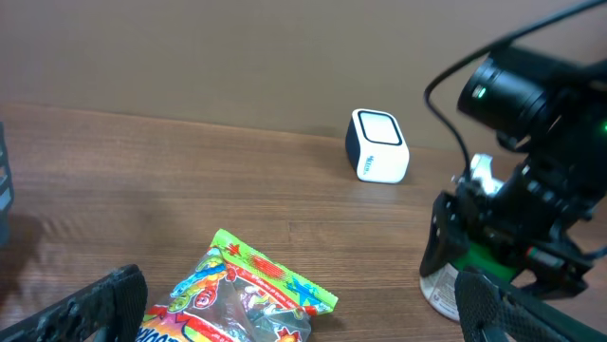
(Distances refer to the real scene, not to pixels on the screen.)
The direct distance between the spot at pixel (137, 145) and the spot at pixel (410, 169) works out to 19 inches.
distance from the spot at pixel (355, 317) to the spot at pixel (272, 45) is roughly 18 inches
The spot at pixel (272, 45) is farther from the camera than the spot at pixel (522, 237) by 12 inches.
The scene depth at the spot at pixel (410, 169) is 24 inches.
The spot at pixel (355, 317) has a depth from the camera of 12 inches.
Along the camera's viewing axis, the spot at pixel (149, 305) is 11 inches out.
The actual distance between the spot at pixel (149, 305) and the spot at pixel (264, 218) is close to 6 inches.
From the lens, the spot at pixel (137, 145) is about 19 inches away.
